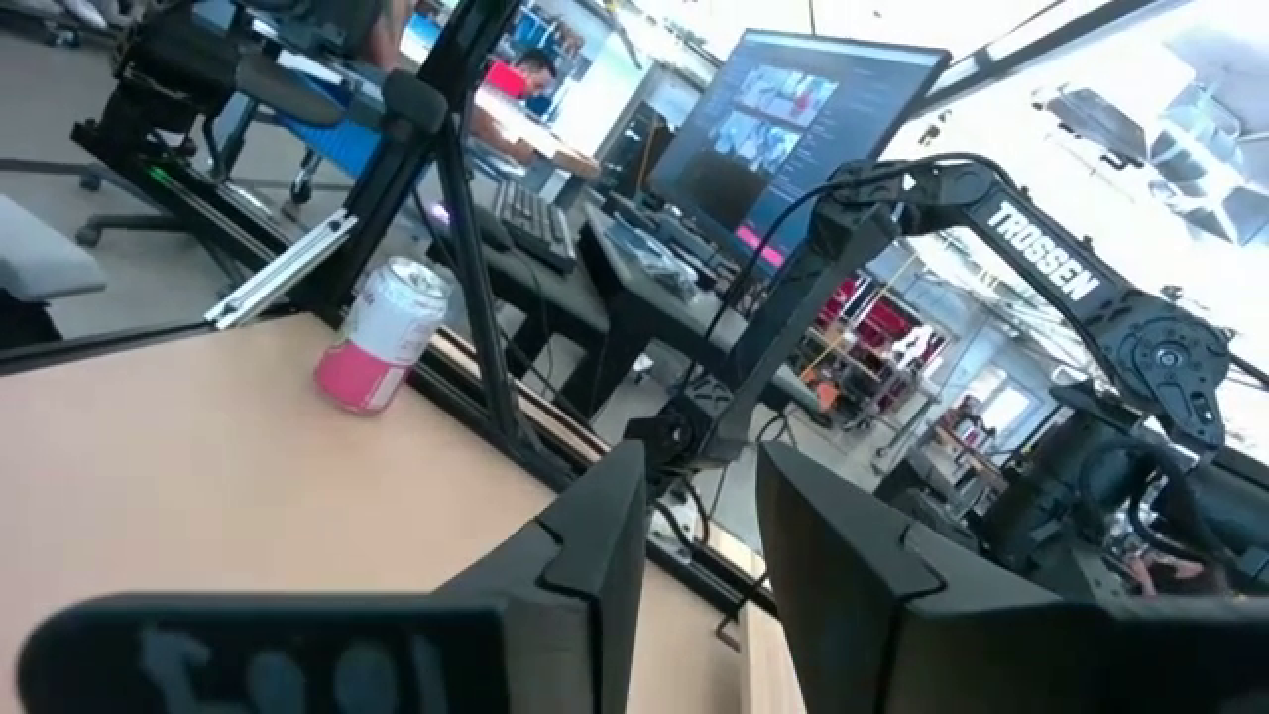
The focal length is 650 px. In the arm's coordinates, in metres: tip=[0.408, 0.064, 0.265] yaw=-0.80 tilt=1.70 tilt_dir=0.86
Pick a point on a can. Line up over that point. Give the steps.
Can: pixel (393, 318)
Where the gripper would land: below the picture
Offset right in the picture ≈ -0.148 m
Offset up in the picture ≈ 0.386 m
Picture right, in the arm's axes = (cos(yaw), sin(yaw)) = (cos(-0.80), sin(-0.80)) = (0.697, -0.717)
Picture up, in the arm's axes = (-sin(yaw), cos(yaw)) = (0.717, 0.697)
Move = offset right × picture right + offset up × picture up = -0.148 × (0.697, -0.717) + 0.386 × (0.717, 0.697) = (0.174, 0.375) m
Goal = tip + move = (0.408, 0.064) + (0.174, 0.375) = (0.582, 0.439) m
Distance to move = √(0.174² + 0.375²) = 0.413 m
Lined up before moving (within 0.02 m)? 0.413 ≥ 0.02, so no
